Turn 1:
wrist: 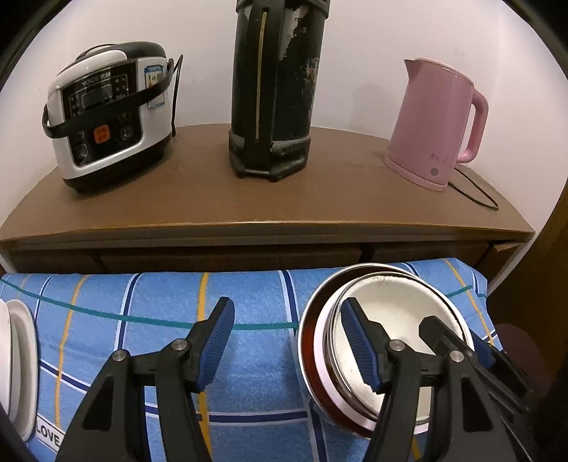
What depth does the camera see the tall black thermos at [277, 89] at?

about 18.4 centimeters

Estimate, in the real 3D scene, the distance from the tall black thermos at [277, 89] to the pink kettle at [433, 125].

about 26.4 centimeters

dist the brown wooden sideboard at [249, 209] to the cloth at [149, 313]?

about 13.9 centimeters

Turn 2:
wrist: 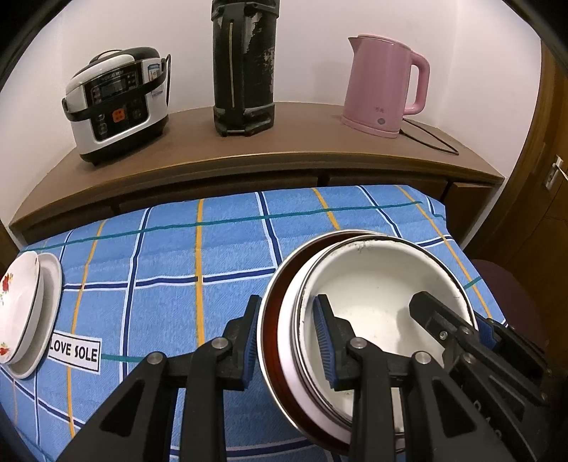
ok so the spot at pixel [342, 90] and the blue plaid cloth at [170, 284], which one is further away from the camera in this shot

the spot at pixel [342, 90]

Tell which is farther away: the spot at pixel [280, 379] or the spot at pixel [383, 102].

the spot at pixel [383, 102]

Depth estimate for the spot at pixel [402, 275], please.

about 12.5 centimeters

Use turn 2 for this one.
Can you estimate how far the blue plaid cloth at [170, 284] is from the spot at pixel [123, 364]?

about 9.3 centimeters

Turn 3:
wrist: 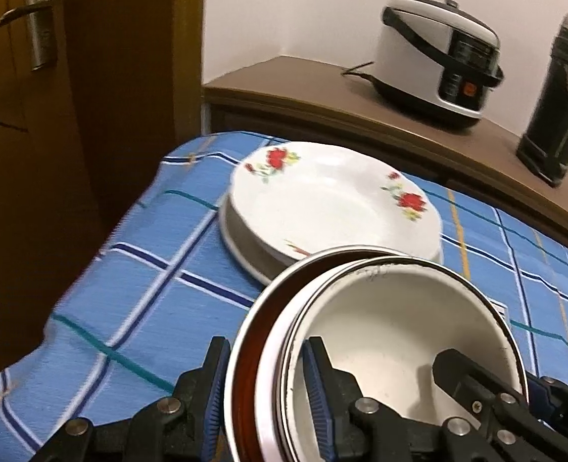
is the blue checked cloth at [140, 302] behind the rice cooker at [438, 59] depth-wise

no

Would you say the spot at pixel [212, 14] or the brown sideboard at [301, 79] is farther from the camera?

the brown sideboard at [301, 79]

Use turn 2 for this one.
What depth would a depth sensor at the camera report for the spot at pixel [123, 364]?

about 13.0 centimeters

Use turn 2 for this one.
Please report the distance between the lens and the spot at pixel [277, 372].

about 7.4 centimeters

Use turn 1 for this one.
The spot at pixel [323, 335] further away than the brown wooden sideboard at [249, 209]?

no

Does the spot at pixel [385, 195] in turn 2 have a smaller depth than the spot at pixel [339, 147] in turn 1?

yes

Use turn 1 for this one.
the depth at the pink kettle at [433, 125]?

about 25.9 centimeters

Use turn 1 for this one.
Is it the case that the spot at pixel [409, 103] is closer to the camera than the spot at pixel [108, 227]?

no

